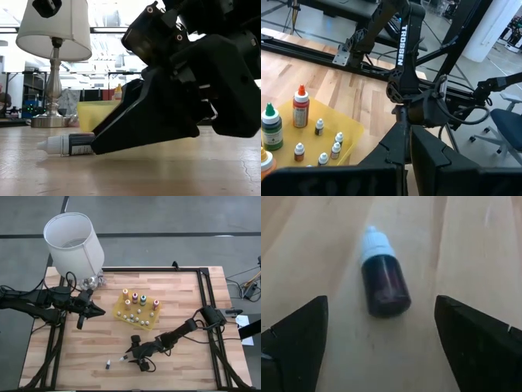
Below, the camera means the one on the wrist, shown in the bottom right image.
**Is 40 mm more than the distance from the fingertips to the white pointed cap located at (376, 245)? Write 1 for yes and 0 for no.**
1

